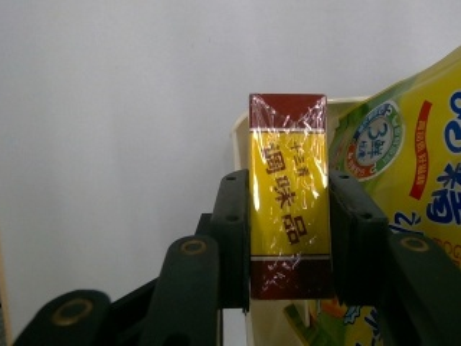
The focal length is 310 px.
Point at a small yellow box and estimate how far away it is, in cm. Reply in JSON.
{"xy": [290, 195], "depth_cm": 9.2}
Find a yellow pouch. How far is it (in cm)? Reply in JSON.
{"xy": [458, 188], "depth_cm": 9.9}
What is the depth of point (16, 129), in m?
0.211
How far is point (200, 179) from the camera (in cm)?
23.4
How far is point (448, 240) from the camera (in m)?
0.101
